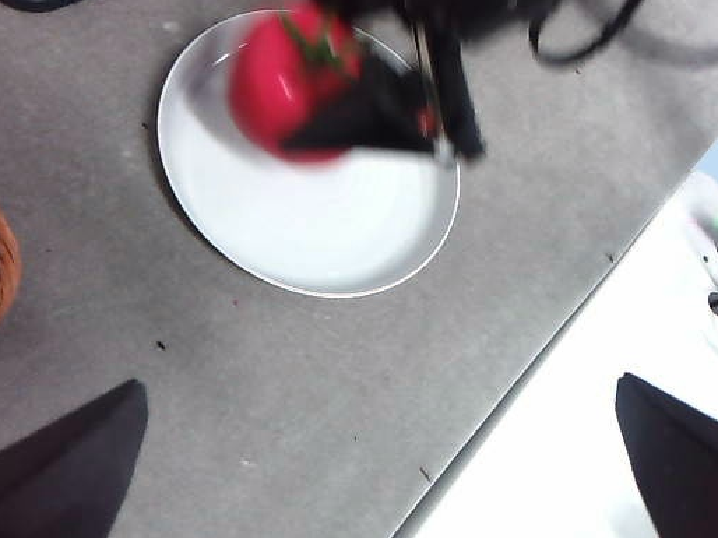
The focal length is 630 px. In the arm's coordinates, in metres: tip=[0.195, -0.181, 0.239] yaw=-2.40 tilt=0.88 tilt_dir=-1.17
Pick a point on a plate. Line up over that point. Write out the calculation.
Plate: at (345, 241)
Going straight down, the gripper lands at: (216, 490)
Offset right in the image ≈ 0.060 m
Offset up in the image ≈ 0.139 m
Image right, in the arm's axes = (cos(yaw), sin(yaw)) = (cos(-2.40), sin(-2.40)) = (-0.737, -0.675)
Image up, in the arm's axes = (-sin(yaw), cos(yaw)) = (0.675, -0.737)
Move = offset right · image right + offset up · image up = 0.060 · (-0.737, -0.675) + 0.139 · (0.675, -0.737) = (0.050, -0.143) m
Goal = tip + move = (0.195, -0.181) + (0.050, -0.143) = (0.245, -0.324) m
Distance to move = √(0.050² + (-0.143)²) = 0.151 m
Lined up to begin with (within 0.02 m)? 0.151 ≥ 0.02, so no
